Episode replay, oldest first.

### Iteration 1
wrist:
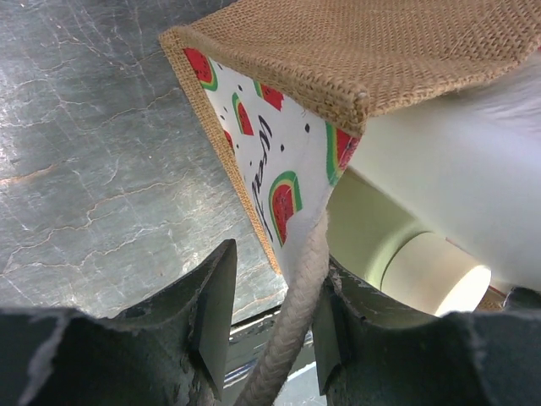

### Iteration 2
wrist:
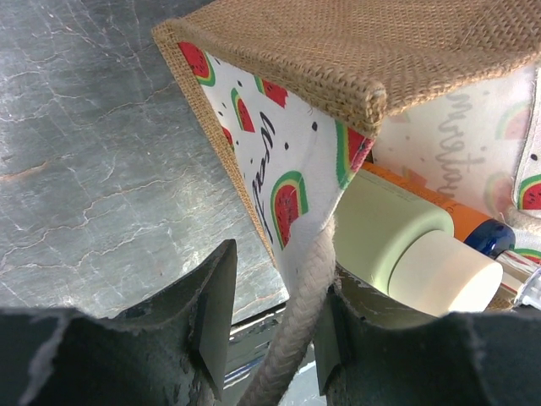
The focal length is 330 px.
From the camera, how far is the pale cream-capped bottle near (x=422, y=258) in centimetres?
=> 16.2
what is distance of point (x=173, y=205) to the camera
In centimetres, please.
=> 22.8
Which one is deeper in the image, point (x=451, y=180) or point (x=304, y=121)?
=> point (x=451, y=180)
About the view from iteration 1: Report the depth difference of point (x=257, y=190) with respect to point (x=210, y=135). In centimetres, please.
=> -7.1
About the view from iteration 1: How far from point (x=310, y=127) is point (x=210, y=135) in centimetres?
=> 13.4
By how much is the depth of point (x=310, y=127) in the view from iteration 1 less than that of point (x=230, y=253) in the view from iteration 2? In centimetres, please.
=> 2.3
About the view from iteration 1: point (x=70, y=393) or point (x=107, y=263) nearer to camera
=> point (x=70, y=393)
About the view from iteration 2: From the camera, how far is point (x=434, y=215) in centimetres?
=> 17.3
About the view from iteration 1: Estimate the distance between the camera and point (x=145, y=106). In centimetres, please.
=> 19.7
